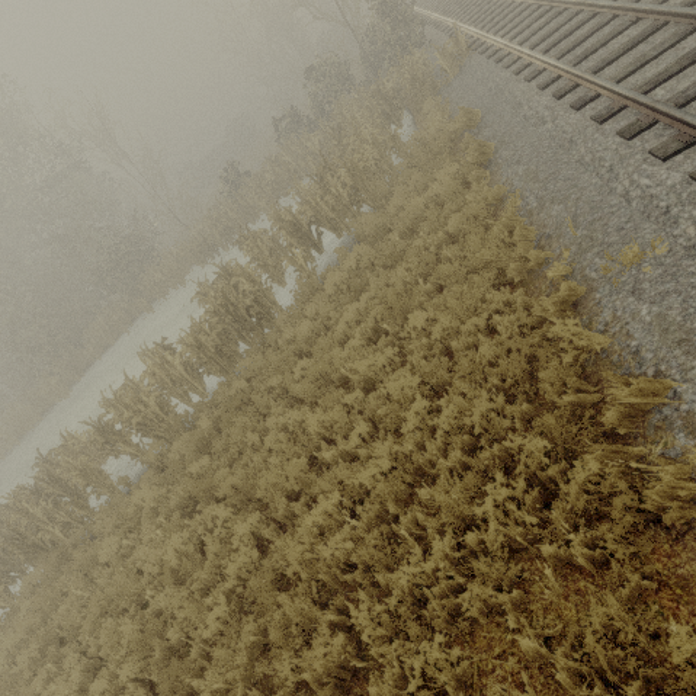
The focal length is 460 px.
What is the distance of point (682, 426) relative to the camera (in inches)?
178

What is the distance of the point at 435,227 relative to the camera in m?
10.6

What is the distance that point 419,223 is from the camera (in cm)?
1137

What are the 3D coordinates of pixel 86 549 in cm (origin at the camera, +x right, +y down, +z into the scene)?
(-619, 478, 1017)

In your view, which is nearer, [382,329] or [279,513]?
[279,513]

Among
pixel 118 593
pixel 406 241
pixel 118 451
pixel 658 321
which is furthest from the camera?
pixel 118 451

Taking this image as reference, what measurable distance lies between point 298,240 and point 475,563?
1147 centimetres

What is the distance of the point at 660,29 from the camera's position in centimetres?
946

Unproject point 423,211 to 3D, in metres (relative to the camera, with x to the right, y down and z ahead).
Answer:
(1.73, -3.21, 11.51)

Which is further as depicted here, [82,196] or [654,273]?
[82,196]

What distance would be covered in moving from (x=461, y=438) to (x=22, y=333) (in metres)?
30.7

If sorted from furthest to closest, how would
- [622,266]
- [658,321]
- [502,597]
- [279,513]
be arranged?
1. [279,513]
2. [622,266]
3. [658,321]
4. [502,597]

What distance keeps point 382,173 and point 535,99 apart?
5117mm

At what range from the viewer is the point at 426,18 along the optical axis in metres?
28.3

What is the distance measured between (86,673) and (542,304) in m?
9.66

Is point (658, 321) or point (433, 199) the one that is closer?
point (658, 321)

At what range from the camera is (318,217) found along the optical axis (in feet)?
47.3

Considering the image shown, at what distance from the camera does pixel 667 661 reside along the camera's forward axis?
3.67 m

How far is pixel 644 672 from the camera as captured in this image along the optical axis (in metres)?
3.71

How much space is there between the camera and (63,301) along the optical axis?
3255 centimetres

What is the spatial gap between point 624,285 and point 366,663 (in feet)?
17.1

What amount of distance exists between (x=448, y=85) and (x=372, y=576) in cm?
1663
